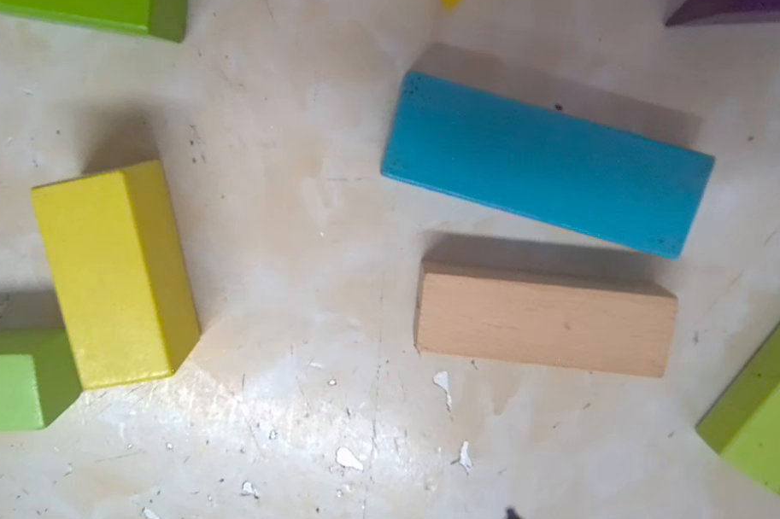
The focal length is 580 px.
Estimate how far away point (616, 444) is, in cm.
19.6
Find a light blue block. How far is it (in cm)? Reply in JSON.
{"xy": [499, 153], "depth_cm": 16.5}
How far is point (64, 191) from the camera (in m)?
0.164
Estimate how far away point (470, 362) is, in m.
0.194
